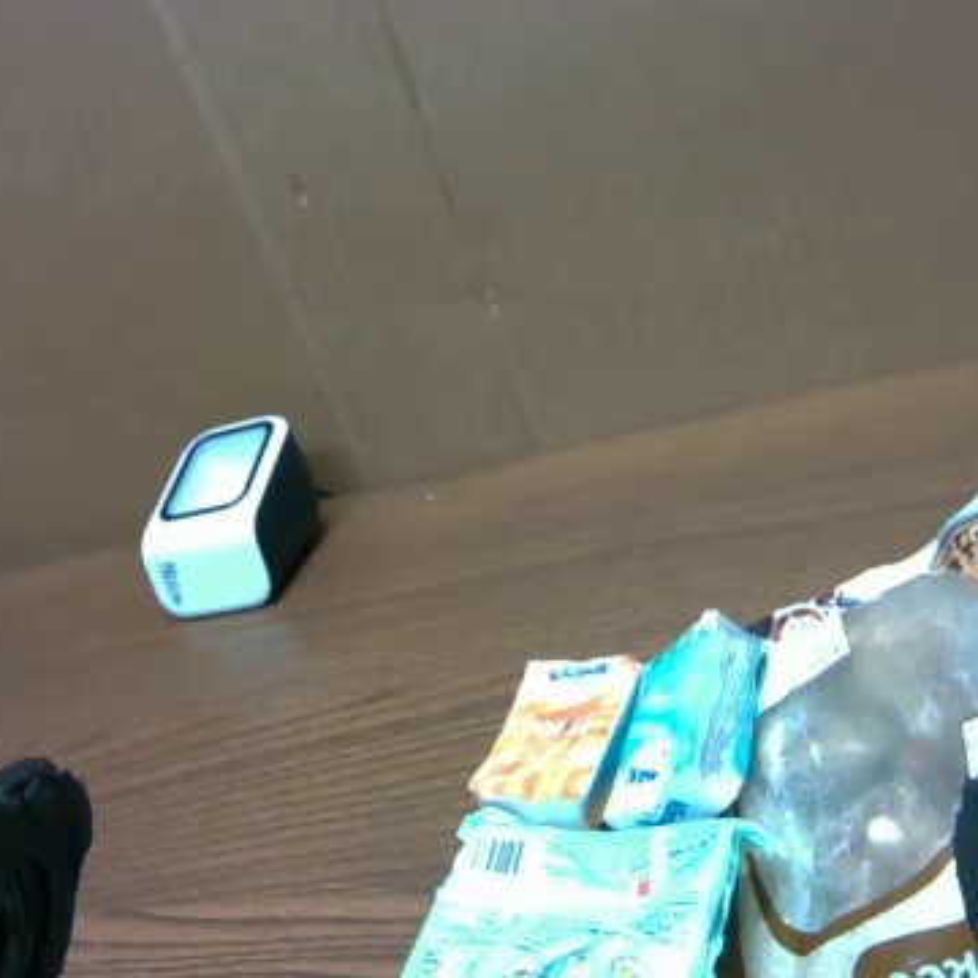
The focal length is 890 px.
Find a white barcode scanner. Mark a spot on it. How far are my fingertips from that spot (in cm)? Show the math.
Where the fingertips would meet: pixel (536, 809), depth ~ 9.5 cm
White barcode scanner: pixel (229, 539), depth ~ 55.1 cm
Forward = object depth - fingertip depth = 55.1 - 9.5 = 45.6 cm
Right of the fingertips ~ -19.3 cm
Down from the fingertips ~ -0.1 cm
Straight-line distance = sqrt(forward**2 + right**2 + down**2) = sqrt(45.6**2 + (-19.3)**2 + (-0.1)**2) = 49.5 cm
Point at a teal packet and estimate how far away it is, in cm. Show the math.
Position in the image: (694, 715)
Edge pixels: (666, 822), (724, 619)
Span in pixels = sqrt((724 - 666)**2 + (822 - 619)**2) = 211 px
Physical span ~ 7.7 cm
Depth = focal length * physical span / span in pixels = 890 * 7.7 / 211 = 32.5 cm
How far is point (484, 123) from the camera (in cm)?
55.3
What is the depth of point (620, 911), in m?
0.26
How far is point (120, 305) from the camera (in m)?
0.66
